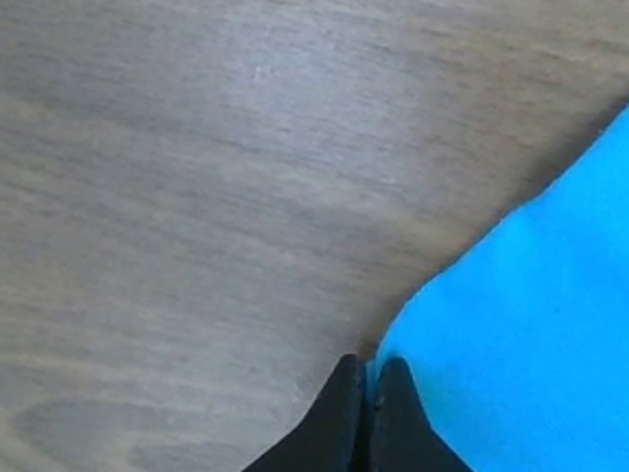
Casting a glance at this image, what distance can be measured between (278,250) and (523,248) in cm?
4.3

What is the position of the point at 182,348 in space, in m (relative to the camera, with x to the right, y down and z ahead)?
(-0.024, 0.021, 0.159)

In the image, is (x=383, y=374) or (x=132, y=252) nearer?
(x=383, y=374)

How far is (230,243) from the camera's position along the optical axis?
15.4 centimetres

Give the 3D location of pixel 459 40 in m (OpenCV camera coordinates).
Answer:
(0.024, -0.032, 0.141)

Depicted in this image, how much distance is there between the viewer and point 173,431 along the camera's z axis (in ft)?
0.532

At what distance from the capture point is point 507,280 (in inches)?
5.65

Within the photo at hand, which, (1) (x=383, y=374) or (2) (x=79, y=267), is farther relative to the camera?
(2) (x=79, y=267)

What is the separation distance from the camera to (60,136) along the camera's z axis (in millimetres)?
158

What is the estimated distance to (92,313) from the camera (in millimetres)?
162

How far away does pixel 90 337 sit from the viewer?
162 millimetres

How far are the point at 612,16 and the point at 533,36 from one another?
1.3cm

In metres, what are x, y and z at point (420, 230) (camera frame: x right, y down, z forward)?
(0.019, -0.001, 0.147)

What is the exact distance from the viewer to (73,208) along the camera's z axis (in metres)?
0.159

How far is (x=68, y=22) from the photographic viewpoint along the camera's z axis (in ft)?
0.505

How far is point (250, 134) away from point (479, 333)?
2.06 inches

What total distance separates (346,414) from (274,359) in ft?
0.145

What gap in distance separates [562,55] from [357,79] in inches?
1.35

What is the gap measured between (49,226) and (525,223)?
85 millimetres

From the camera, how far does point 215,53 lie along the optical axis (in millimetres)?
150
